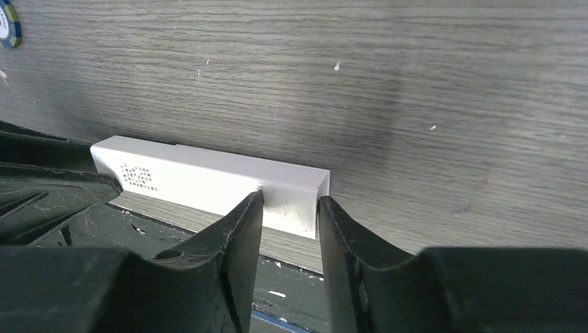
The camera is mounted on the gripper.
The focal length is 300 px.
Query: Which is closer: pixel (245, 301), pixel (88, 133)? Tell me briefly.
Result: Pixel (245, 301) is closer.
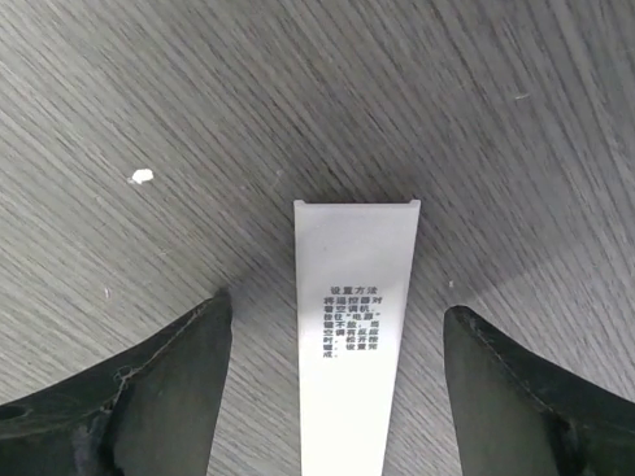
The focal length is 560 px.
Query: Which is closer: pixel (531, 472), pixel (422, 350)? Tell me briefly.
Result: Pixel (531, 472) is closer.
